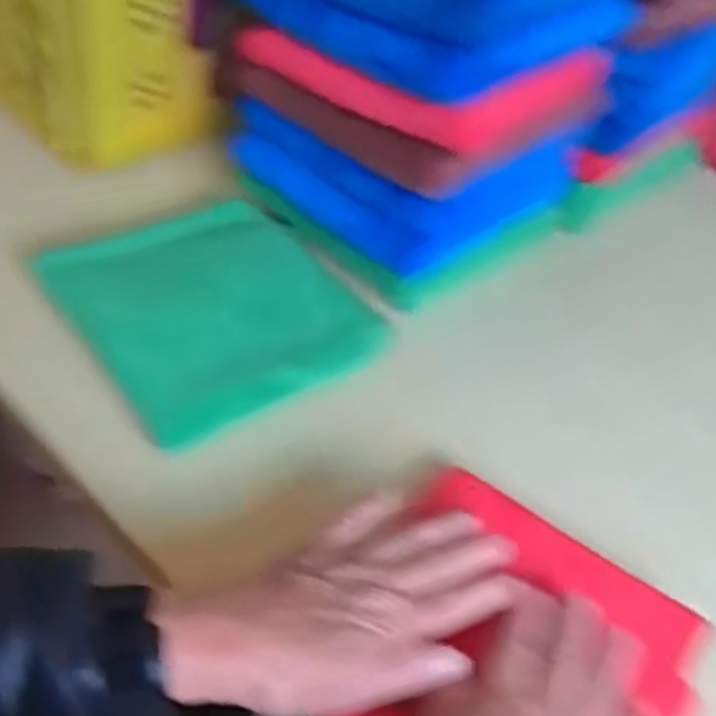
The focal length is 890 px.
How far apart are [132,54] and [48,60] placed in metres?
0.066

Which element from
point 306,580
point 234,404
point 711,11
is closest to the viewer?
point 306,580

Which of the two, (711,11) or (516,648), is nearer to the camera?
(516,648)

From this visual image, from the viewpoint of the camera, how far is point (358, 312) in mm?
600

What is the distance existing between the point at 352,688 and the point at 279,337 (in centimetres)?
26.0

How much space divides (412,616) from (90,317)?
0.283 meters

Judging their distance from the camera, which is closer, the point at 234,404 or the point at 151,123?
the point at 234,404

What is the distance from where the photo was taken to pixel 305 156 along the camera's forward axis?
625mm

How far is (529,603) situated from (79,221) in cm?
50.9

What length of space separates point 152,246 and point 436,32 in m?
0.226

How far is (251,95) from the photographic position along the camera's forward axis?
2.028 ft

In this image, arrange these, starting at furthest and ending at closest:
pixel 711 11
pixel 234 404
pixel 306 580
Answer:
1. pixel 711 11
2. pixel 234 404
3. pixel 306 580

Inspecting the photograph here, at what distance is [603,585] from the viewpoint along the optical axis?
47.7cm

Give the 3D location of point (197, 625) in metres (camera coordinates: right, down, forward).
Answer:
(-0.070, 0.116, 0.370)

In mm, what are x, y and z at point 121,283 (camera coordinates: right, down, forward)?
(-163, -48, 610)

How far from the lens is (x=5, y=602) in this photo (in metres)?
0.359

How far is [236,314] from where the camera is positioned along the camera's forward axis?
1.953 feet

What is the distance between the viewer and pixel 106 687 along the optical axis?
1.160ft

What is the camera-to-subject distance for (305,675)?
37.3 cm

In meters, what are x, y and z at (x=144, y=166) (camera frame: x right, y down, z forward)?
(-0.173, -0.148, 0.731)

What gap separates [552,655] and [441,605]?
0.056 metres

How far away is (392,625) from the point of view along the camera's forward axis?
0.405 meters
